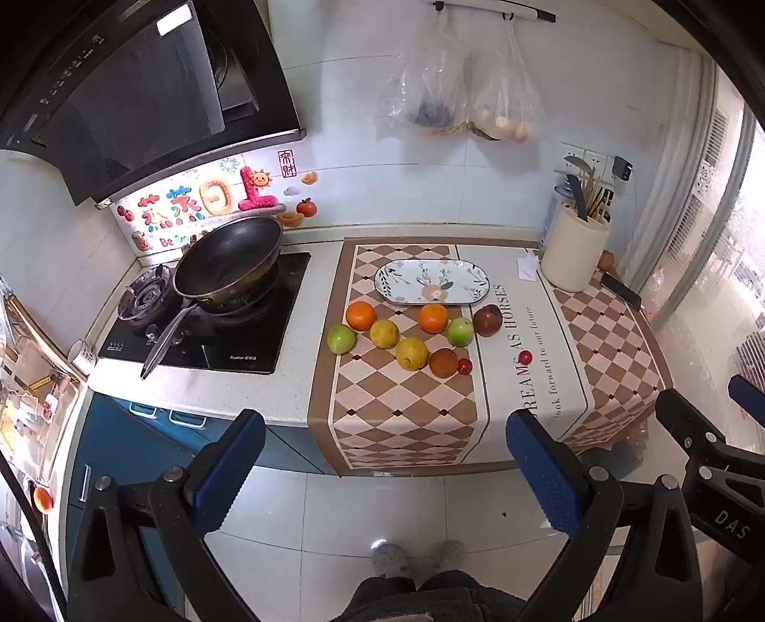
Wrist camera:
The large orange seen at (434, 318) has a width of 6.3 centimeters.
The real-world width of the yellow fruit seen at (383, 333) is close to 5.8 centimeters.
The green apple seen at (341, 338) lies at a distance from the large orange seen at (434, 318) of about 19.4 centimeters.
The depth of the large orange seen at (434, 318) is 59.8 centimeters.
